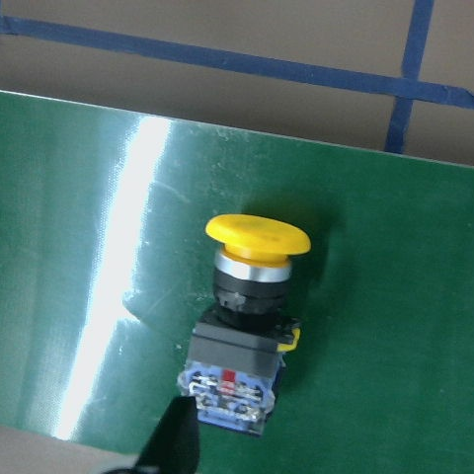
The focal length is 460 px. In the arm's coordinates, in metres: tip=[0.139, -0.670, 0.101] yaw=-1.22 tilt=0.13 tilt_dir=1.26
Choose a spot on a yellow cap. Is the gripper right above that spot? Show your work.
Yellow cap: at (260, 241)
Where the gripper would land: (336, 371)
Gap right in the picture ≈ -0.025 m
Gap up in the picture ≈ 0.056 m
Picture right, in the arm's axes = (cos(yaw), sin(yaw)) = (cos(-1.22), sin(-1.22)) = (0.344, -0.939)
Picture up, in the arm's axes = (-sin(yaw), cos(yaw)) = (0.939, 0.344)
Move = gap right * picture right + gap up * picture up = -0.025 * (0.344, -0.939) + 0.056 * (0.939, 0.344) = (0.044, 0.043) m
Goal = tip + move = (0.139, -0.670) + (0.044, 0.043) = (0.183, -0.627) m
Distance to move = sqrt(0.044^2 + 0.043^2) = 0.062 m
Lined up (within 0.02 m)? 0.062 >= 0.02, so no
